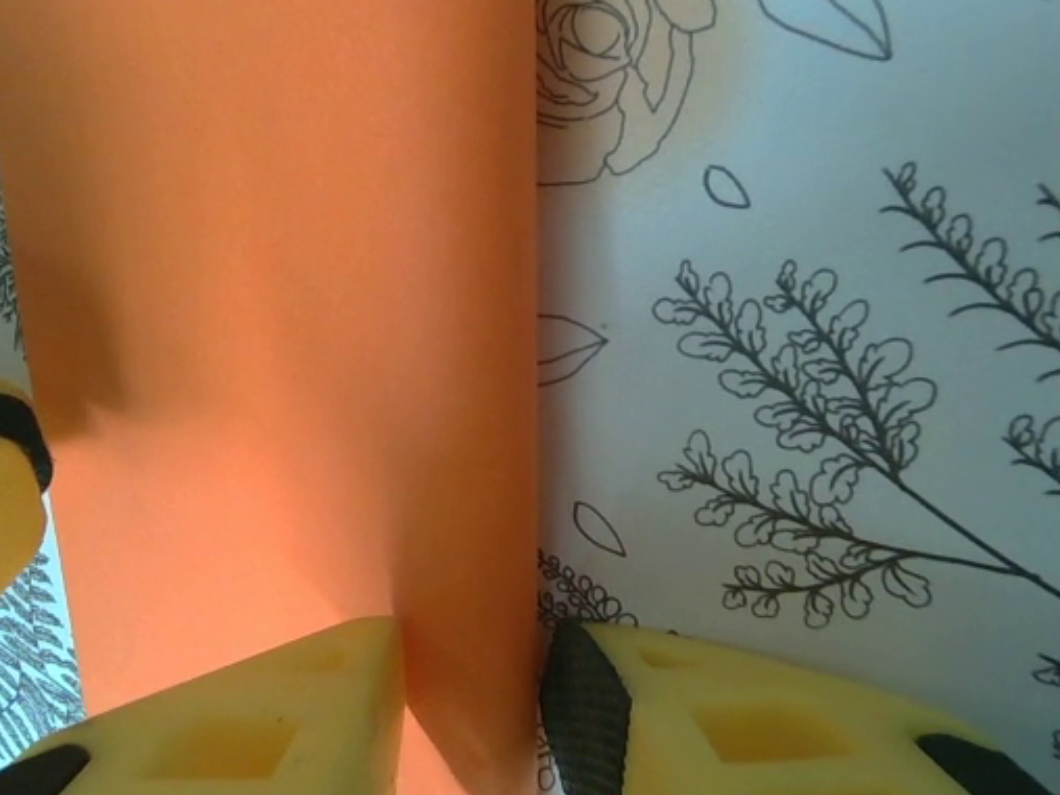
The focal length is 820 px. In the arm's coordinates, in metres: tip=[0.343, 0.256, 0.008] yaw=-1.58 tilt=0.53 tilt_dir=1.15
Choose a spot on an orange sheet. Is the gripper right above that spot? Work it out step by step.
Orange sheet: pixel (259, 53)
Where the gripper would land: (500, 649)
Offset right in the image ≈ -0.024 m
Offset up in the image ≈ 0.066 m
Image right, in the arm's axes = (cos(yaw), sin(yaw)) = (cos(-1.58), sin(-1.58)) = (-0.009, -1.000)
Image up, in the arm's axes = (-sin(yaw), cos(yaw)) = (1.000, -0.009)
Move = offset right × image right + offset up × image up = -0.024 × (-0.009, -1.000) + 0.066 × (1.000, -0.009) = (0.066, 0.023) m
Target = tip + move = (0.343, 0.256) + (0.066, 0.023) = (0.409, 0.279) m
Distance to move = √(0.066² + 0.023²) = 0.070 m
Lined up (within 0.02 m)? 0.070 ≥ 0.02, so no
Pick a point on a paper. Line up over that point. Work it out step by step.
Paper: pixel (848, 84)
Where the gripper would land: (500, 649)
Offset right in the image ≈ 0.032 m
Offset up in the image ≈ 0.060 m
Image right, in the arm's axes = (cos(yaw), sin(yaw)) = (cos(-1.58), sin(-1.58)) = (-0.009, -1.000)
Image up, in the arm's axes = (-sin(yaw), cos(yaw)) = (1.000, -0.009)
Move = offset right × image right + offset up × image up = 0.032 × (-0.009, -1.000) + 0.060 × (1.000, -0.009) = (0.060, -0.033) m
Target = tip + move = (0.343, 0.256) + (0.060, -0.033) = (0.403, 0.223) m
Distance to move = √(0.060² + (-0.033)²) = 0.068 m
Lined up to begin with (within 0.02 m)? 0.068 ≥ 0.02, so no
